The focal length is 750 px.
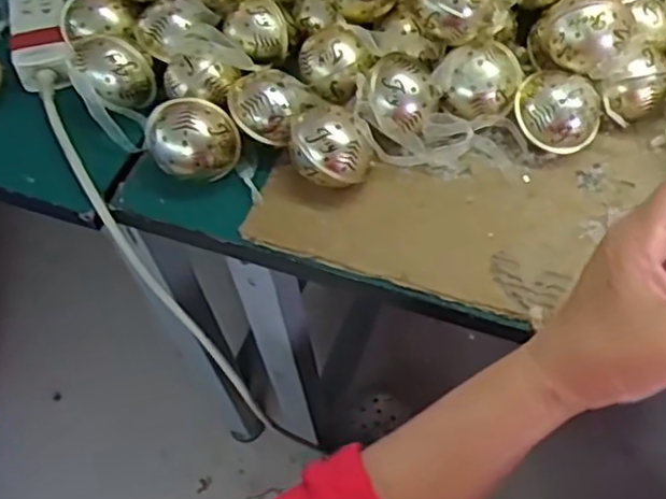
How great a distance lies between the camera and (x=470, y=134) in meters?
0.53

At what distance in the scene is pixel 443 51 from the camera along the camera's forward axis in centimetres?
53.4

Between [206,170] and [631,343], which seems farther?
[206,170]

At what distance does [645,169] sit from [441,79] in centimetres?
16.2

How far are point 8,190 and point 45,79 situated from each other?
9.9 centimetres

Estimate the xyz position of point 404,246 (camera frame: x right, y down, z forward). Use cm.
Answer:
(4.8, -0.2, 50.2)

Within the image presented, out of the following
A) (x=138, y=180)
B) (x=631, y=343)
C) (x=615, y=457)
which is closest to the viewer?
(x=631, y=343)

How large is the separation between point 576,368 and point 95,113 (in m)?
0.40

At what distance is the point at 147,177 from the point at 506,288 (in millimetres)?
265

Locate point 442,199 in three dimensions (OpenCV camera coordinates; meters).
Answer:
(0.077, -0.035, 0.517)

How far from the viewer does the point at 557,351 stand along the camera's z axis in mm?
311

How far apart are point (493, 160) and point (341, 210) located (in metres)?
0.12

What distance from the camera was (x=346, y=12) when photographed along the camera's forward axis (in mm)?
534

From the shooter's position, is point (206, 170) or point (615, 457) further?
point (615, 457)

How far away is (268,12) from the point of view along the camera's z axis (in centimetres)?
56.6

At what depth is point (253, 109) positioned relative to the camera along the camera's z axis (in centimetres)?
52.6

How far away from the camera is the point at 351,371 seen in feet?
3.87

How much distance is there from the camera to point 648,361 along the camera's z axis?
295mm

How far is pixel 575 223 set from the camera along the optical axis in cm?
49.9

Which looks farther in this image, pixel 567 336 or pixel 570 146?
pixel 570 146

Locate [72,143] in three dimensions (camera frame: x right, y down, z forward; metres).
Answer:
(-0.190, -0.078, 0.569)

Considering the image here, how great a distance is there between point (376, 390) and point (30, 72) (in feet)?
2.52

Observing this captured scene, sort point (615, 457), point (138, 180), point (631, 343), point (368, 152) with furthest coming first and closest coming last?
point (615, 457), point (138, 180), point (368, 152), point (631, 343)
